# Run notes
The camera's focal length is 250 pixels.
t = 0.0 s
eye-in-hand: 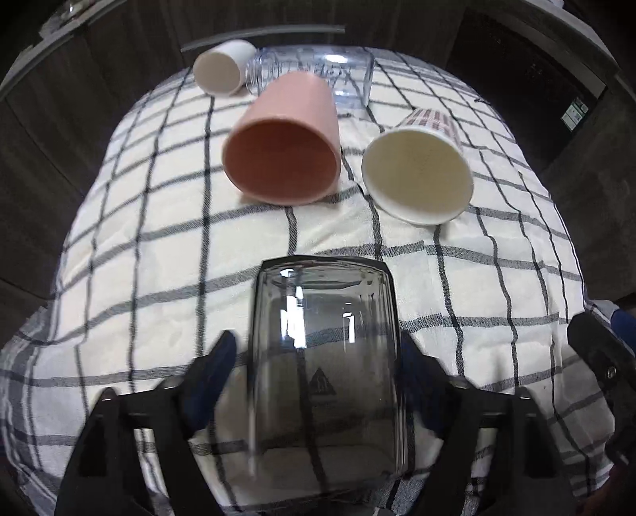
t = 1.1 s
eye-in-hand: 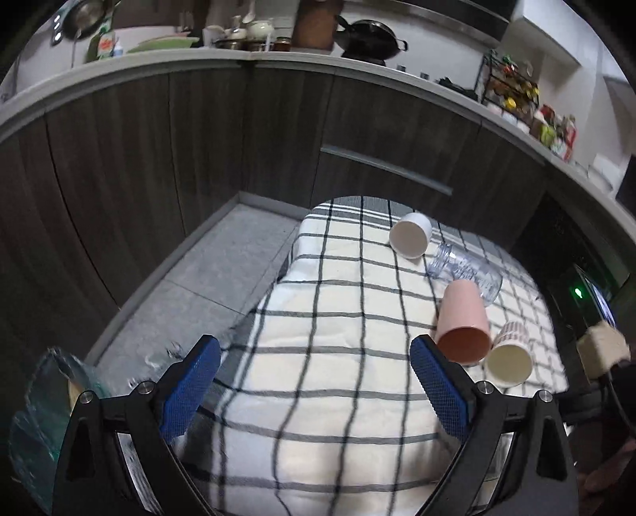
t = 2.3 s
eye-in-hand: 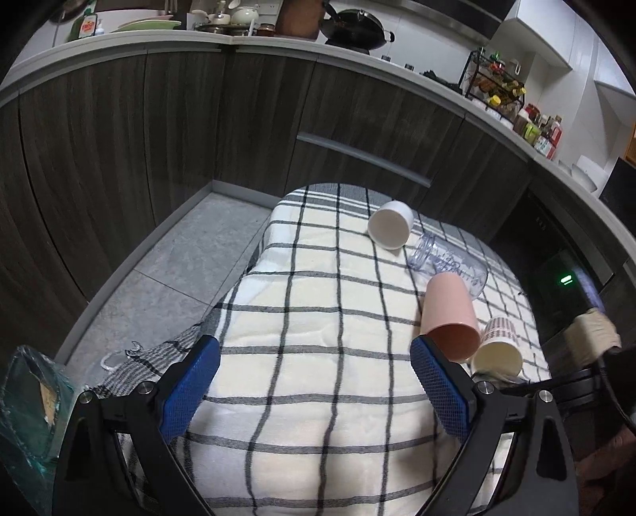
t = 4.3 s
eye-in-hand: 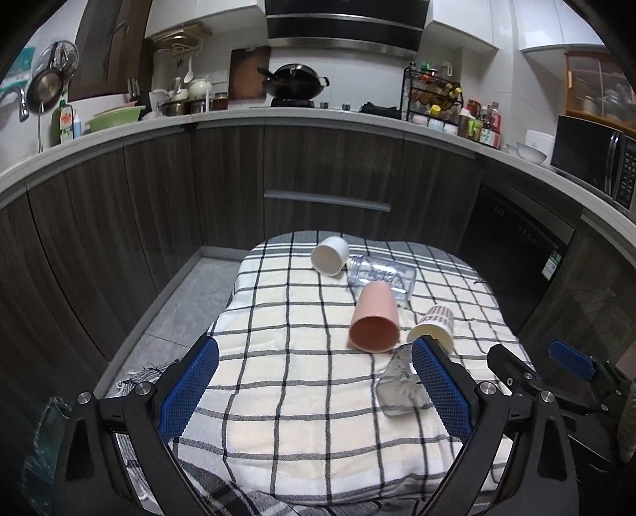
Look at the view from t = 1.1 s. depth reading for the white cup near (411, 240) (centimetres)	38.6
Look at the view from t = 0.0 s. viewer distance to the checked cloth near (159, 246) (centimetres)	15.9
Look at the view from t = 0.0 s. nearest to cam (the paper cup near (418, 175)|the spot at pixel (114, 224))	paper cup near (418, 175)
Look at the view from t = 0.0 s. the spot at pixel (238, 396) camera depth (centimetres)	12.6
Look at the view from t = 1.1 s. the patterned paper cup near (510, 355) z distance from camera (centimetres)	23.2
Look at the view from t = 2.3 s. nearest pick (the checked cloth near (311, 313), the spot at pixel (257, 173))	checked cloth near (311, 313)
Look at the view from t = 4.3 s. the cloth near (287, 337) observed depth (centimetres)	36.5
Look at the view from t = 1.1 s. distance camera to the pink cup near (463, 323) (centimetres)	23.7
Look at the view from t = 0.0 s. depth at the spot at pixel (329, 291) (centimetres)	14.0
